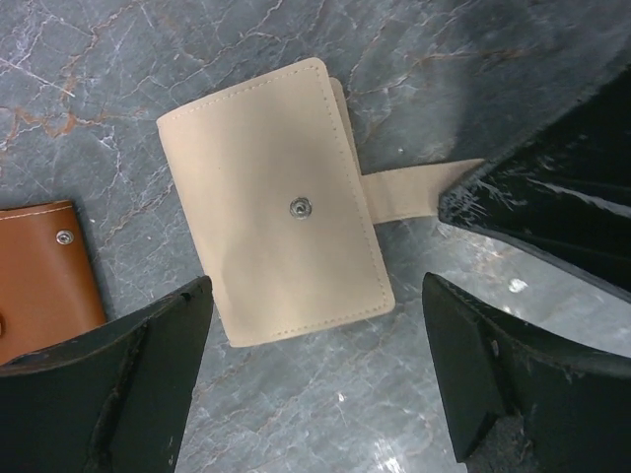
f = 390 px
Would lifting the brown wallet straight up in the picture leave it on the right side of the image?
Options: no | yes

no

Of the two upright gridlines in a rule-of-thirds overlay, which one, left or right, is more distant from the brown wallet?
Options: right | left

right

